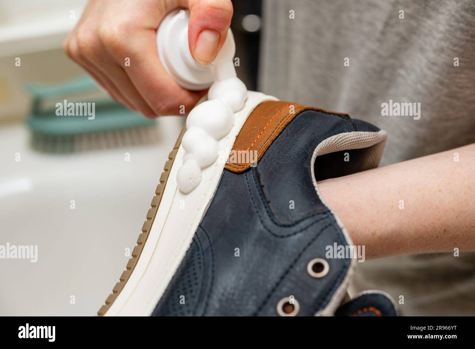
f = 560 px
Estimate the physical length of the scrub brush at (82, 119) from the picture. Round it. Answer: 13 centimetres.
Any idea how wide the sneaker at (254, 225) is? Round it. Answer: 13 centimetres.
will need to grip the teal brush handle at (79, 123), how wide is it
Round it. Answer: 6 centimetres.
